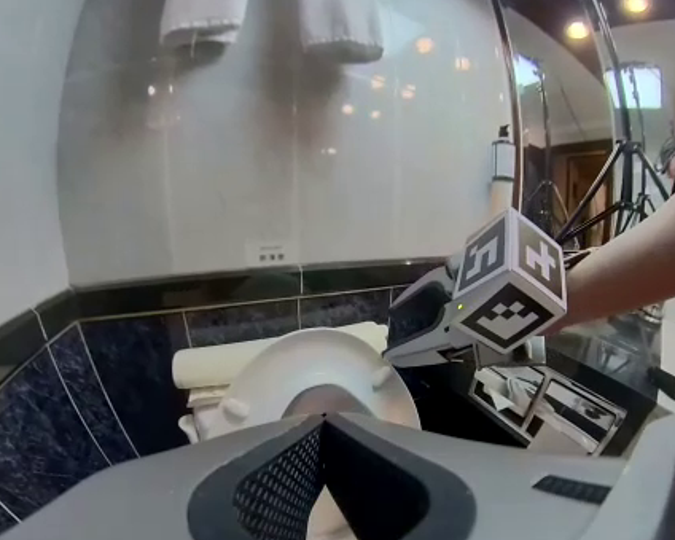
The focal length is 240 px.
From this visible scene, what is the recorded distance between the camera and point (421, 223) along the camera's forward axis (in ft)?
1.89

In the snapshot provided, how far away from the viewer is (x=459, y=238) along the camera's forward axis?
0.64 meters

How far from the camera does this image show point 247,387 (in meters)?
0.28

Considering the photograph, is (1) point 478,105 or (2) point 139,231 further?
(1) point 478,105

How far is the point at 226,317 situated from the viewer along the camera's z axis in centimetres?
44.1

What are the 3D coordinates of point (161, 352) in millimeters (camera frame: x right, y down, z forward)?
(-357, 163, 399)

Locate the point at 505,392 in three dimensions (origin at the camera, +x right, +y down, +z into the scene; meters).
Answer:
(0.354, 0.247, 0.410)

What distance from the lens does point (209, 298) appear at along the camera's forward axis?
0.42 metres

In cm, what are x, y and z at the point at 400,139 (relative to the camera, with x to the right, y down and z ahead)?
(14.3, -29.6, 51.0)

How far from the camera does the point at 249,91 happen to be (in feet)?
1.23

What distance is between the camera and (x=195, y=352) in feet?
1.26

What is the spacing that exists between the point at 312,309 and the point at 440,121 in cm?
55.8

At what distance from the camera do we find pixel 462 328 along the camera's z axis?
17.3 cm

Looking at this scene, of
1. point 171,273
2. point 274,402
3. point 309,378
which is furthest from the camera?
point 171,273

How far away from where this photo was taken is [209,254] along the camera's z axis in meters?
0.41

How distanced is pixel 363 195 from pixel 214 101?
13.41 inches

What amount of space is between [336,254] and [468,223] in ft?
1.35

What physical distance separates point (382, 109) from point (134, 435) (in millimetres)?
966

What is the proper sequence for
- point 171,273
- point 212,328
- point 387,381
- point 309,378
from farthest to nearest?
point 212,328 → point 171,273 → point 387,381 → point 309,378

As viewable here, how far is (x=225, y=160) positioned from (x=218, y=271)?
20.4cm

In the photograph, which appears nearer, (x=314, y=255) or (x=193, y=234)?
(x=193, y=234)

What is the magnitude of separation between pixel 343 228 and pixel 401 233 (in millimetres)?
152

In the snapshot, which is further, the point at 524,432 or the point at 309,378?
the point at 524,432
